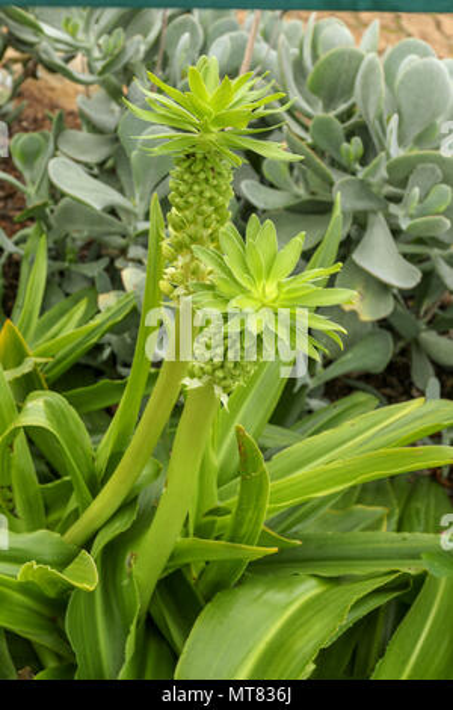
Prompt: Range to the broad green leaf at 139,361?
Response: Approx. 99.5 cm.

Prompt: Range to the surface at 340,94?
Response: Approx. 129.9 cm.

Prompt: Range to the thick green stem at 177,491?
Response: Approx. 88.3 cm.

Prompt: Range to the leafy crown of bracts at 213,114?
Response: Approx. 75.0 cm.

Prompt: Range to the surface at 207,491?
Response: Approx. 101.3 cm.

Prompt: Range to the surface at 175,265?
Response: Approx. 80.8 cm.

